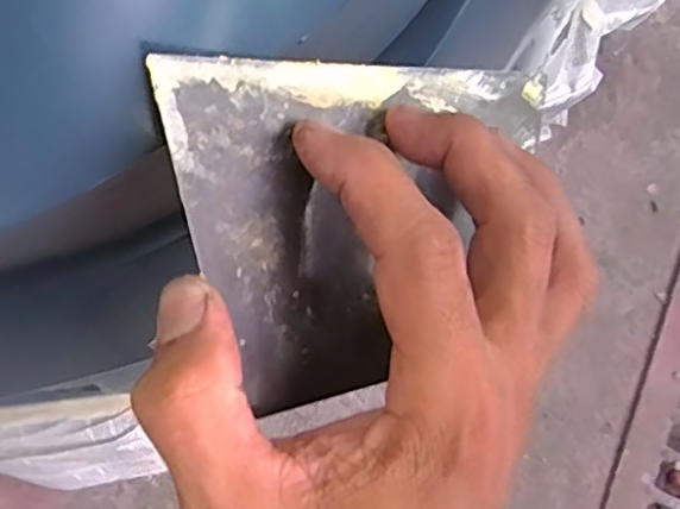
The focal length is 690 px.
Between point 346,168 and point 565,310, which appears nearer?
point 346,168

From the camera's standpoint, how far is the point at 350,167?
17.4cm

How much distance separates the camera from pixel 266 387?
198mm

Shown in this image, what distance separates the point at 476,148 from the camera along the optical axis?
0.619 ft

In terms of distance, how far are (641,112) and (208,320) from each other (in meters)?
0.895

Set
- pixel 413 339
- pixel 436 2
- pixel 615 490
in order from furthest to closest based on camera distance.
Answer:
pixel 615 490, pixel 436 2, pixel 413 339

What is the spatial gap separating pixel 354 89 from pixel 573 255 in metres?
0.081

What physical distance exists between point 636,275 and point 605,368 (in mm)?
127

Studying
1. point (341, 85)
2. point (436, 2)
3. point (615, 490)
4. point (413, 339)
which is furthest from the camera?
point (615, 490)

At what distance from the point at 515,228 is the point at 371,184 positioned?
0.134 ft

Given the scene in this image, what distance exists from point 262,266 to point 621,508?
80.7cm

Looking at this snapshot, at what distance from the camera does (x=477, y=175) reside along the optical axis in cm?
18.7

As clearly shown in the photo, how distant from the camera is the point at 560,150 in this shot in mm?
915

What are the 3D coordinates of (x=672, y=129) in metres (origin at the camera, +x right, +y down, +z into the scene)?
(0.443, -0.167, 0.924)

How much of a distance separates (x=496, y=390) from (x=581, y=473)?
0.764 m

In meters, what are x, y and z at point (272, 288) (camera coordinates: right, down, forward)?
(-0.019, 0.010, 0.195)

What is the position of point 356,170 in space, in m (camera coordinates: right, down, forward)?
(0.004, -0.021, 0.174)

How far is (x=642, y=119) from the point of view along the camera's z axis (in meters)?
0.927

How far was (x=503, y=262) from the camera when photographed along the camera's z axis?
184 mm

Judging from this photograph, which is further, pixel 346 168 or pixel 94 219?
pixel 94 219

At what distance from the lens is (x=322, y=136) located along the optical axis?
0.181m

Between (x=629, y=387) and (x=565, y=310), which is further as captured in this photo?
(x=629, y=387)

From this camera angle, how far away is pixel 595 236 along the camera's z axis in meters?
0.897
